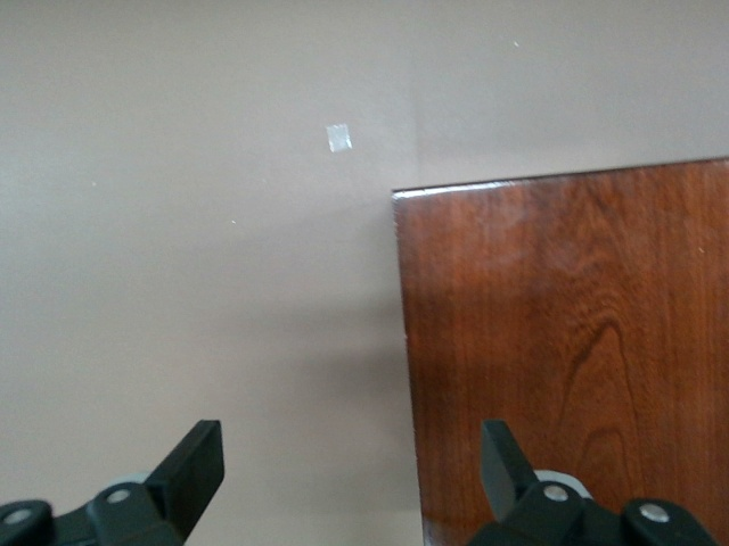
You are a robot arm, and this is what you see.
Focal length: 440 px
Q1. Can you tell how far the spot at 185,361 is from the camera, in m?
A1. around 0.588 metres

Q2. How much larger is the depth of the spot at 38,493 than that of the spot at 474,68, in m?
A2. around 0.121 metres

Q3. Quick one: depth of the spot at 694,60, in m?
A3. around 0.496 metres

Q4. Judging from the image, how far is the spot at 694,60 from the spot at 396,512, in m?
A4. around 0.666 metres

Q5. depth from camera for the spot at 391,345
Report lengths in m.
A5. around 0.568 metres

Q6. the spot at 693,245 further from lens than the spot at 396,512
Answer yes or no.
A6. no

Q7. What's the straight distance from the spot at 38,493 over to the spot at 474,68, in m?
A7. around 0.825 metres

